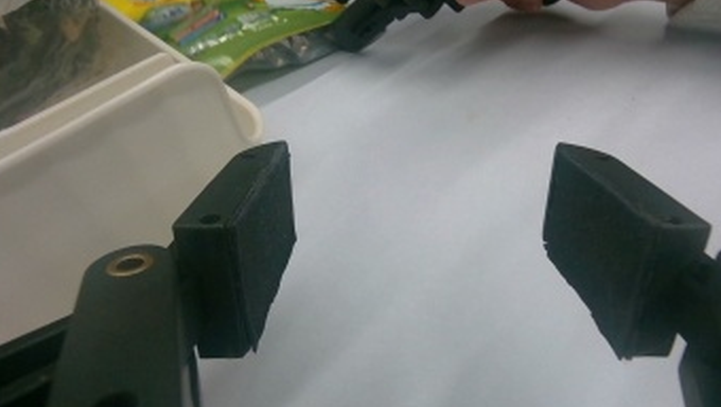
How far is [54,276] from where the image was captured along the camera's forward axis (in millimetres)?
132

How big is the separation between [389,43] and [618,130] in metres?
0.150

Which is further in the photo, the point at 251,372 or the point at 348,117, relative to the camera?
the point at 348,117

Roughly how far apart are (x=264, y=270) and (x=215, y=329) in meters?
0.014

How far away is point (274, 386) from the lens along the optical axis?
157 millimetres

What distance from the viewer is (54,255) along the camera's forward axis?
0.128m

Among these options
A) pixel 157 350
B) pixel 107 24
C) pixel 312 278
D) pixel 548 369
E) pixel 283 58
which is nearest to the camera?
pixel 157 350

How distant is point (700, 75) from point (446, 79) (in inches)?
6.01

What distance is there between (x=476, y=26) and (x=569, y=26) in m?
0.064

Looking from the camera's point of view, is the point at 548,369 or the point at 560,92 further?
the point at 560,92

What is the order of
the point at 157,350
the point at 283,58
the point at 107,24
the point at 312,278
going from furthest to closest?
the point at 283,58
the point at 107,24
the point at 312,278
the point at 157,350

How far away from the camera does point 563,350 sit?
0.158 meters

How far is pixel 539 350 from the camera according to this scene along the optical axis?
0.520ft

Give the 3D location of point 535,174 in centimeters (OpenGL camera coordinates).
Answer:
(8.4, 1.4, -21.4)

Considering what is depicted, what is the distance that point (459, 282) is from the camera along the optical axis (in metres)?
0.179

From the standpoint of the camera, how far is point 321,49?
0.935 feet

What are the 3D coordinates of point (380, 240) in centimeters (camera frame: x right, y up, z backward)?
(0.9, -1.6, -19.4)

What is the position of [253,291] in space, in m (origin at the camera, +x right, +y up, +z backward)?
(-0.019, -0.015, -0.083)

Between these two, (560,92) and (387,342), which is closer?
(387,342)

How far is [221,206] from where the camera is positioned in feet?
0.263

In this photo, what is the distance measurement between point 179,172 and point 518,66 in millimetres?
214

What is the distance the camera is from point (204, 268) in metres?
0.076

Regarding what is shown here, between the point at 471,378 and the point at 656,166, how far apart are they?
143mm
